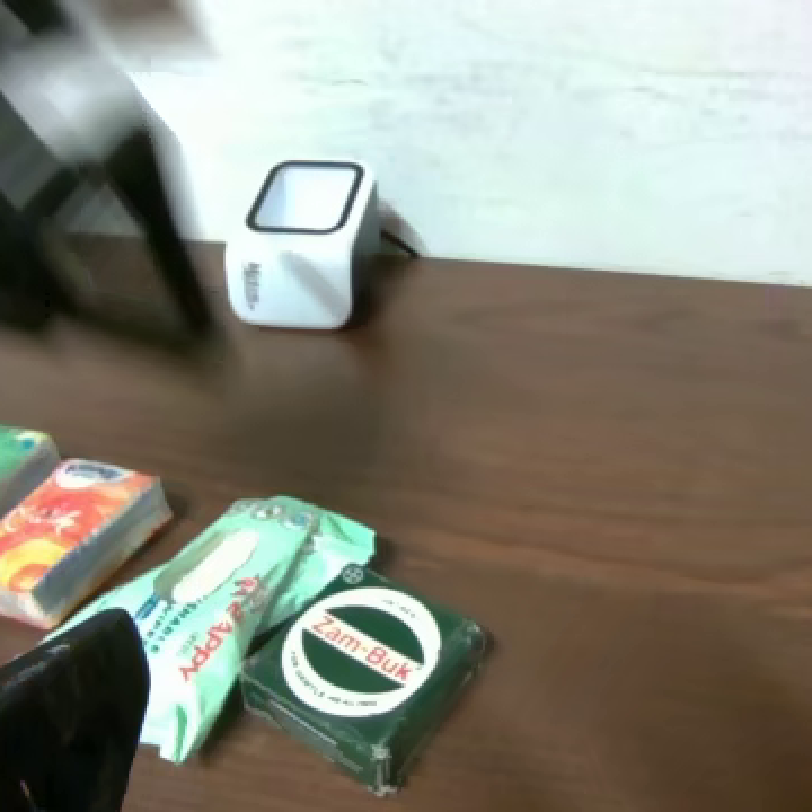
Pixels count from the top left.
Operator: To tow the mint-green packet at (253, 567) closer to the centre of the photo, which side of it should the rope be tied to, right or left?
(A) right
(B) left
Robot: A
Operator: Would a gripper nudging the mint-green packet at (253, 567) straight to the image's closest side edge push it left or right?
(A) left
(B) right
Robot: A
